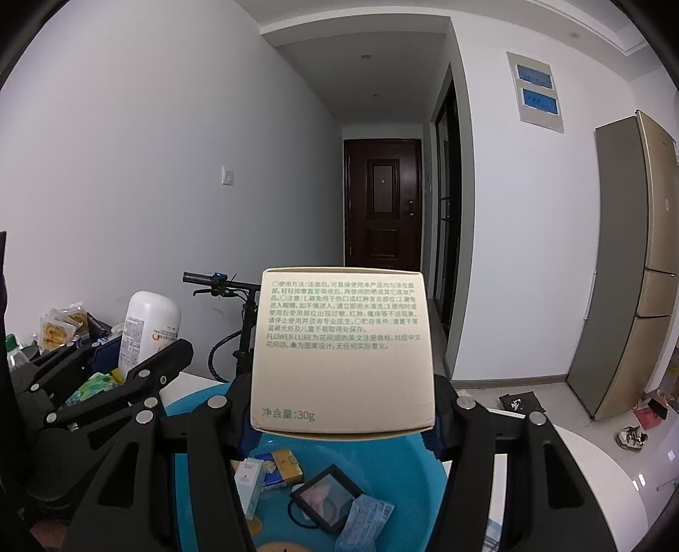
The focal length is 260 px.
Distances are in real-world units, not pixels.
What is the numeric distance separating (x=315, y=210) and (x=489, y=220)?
190.5 centimetres

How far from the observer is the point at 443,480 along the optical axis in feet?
0.59

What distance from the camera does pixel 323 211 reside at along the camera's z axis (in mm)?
2958

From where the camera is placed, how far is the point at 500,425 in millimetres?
63

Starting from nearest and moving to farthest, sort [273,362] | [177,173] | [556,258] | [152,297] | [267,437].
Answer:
1. [273,362]
2. [152,297]
3. [267,437]
4. [177,173]
5. [556,258]

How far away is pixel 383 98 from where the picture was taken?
2526mm

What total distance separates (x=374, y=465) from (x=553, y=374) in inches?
73.69

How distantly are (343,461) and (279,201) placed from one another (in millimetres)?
1839

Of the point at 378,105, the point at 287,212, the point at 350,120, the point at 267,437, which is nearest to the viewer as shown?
the point at 267,437

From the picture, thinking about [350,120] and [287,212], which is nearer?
[287,212]

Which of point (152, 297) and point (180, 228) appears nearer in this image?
point (152, 297)

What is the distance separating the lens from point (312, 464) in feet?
0.95

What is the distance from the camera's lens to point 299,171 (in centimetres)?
217.3

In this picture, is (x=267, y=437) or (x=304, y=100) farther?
(x=304, y=100)

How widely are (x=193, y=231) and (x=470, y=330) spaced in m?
1.55

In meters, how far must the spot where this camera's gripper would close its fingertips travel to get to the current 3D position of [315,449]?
0.27

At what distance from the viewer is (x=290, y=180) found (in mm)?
1995

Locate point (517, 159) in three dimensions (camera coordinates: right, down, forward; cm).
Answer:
(97.1, -67.5, 105.2)

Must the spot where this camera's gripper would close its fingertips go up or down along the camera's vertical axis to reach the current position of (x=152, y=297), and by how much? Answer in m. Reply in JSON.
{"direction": "up", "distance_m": 0.028}

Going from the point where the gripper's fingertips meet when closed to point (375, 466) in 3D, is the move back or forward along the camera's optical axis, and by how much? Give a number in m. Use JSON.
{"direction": "forward", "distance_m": 0.134}

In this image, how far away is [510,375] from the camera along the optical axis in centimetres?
140.0

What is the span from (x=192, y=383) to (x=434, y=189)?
121.95 inches

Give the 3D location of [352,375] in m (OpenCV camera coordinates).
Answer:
(0.004, 0.028, 0.075)

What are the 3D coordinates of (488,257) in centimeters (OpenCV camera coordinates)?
(81.5, -14.5, 125.0)

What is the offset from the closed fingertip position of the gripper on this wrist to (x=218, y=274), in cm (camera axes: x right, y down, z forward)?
(-39.8, -6.6, 67.5)

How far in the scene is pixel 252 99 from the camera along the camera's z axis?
49.83 inches

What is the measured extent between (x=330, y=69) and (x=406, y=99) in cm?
111.1
